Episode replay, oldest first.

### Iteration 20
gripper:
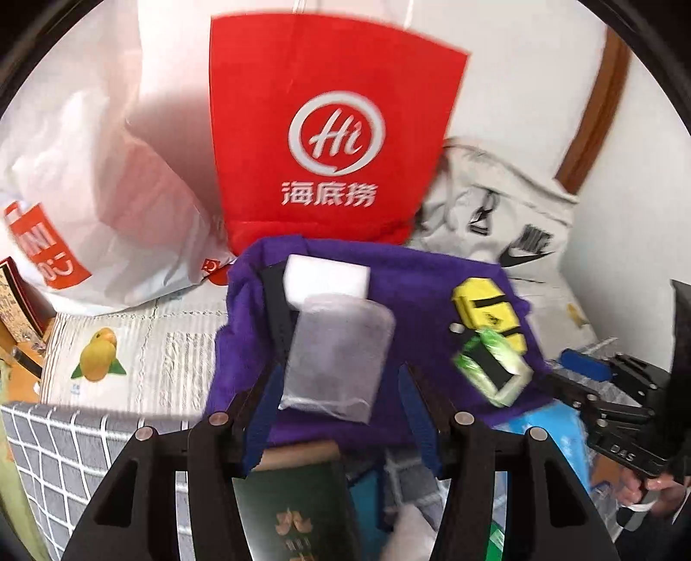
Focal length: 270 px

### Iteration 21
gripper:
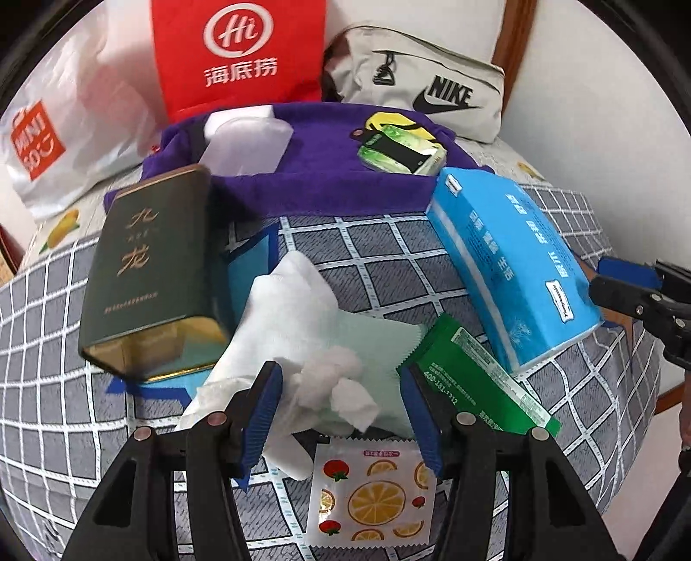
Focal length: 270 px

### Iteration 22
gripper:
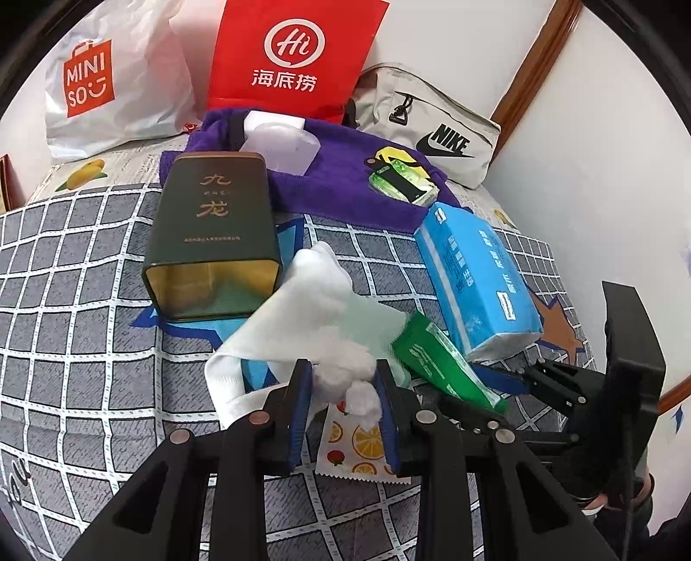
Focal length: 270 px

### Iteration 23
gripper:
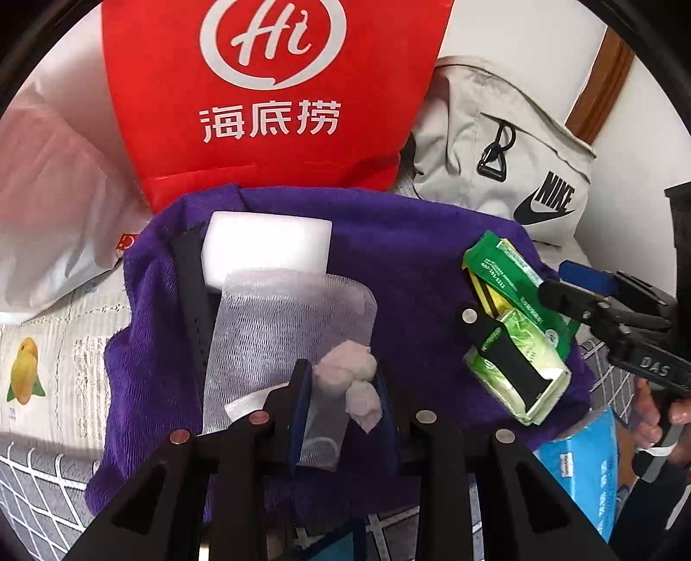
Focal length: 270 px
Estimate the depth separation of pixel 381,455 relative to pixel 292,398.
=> Approximately 1.7 in
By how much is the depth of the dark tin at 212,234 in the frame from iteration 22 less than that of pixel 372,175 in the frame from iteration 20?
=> 4.6 in
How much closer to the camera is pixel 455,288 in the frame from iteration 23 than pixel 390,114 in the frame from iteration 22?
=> 6.2 in
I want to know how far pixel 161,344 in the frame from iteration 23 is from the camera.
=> Approximately 4.8 in
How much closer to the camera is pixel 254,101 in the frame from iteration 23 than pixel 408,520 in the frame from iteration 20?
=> 1.3 in
